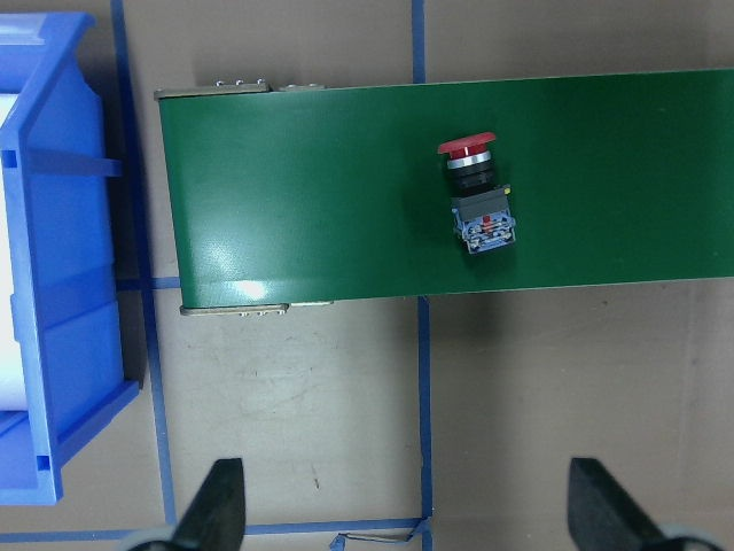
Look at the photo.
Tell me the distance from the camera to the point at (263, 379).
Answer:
Approximately 19 in
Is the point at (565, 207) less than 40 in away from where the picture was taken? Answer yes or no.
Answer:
Yes
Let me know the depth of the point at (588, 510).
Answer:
Approximately 5 in
